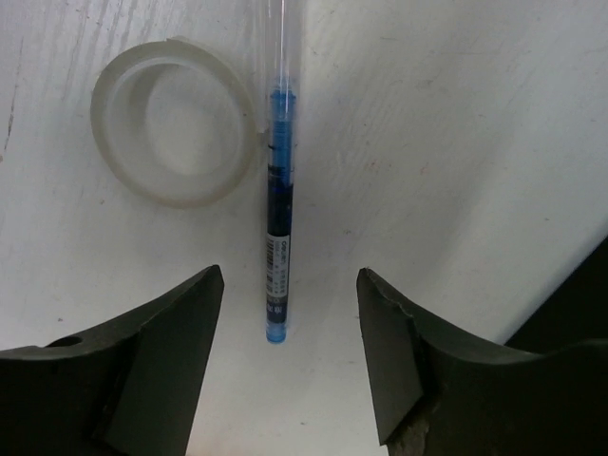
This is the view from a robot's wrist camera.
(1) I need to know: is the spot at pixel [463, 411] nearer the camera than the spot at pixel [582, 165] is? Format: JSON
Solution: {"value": true}
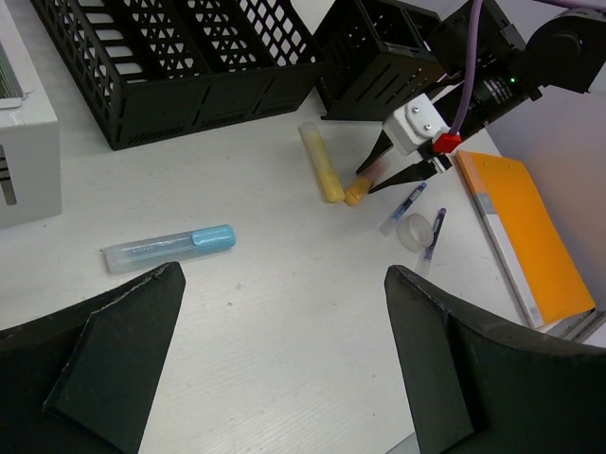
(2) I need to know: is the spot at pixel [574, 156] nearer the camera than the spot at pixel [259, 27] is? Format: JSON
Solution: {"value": false}
